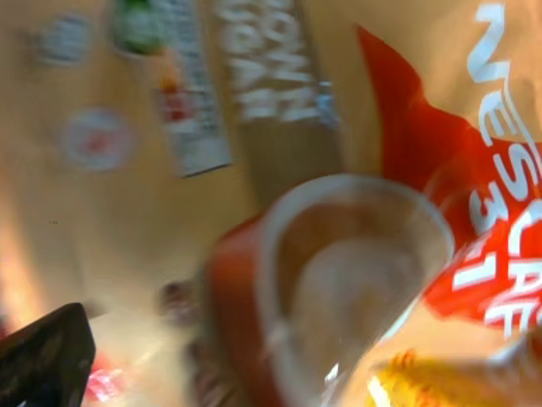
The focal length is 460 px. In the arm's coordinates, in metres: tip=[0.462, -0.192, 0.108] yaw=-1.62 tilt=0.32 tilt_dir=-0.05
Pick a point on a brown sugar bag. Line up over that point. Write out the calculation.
Brown sugar bag: at (240, 35)
Spot straight below the gripper: (335, 231)
Error right in the image ~ -0.036 m
Error up in the image ~ 0.072 m
Image right, in the arm's axes = (cos(yaw), sin(yaw)) = (cos(-1.62), sin(-1.62)) = (-0.049, -0.999)
Image up, in the arm's axes = (-sin(yaw), cos(yaw)) = (0.999, -0.049)
Move = error right * image right + error up * image up = -0.036 * (-0.049, -0.999) + 0.072 * (0.999, -0.049) = (0.074, 0.032) m
New position = tip + move = (0.462, -0.192) + (0.074, 0.032) = (0.536, -0.160) m
Distance to move = sqrt(0.074**2 + 0.032**2) = 0.081 m
Lined up to begin with (within 0.02 m)? 0.081 >= 0.02, so no
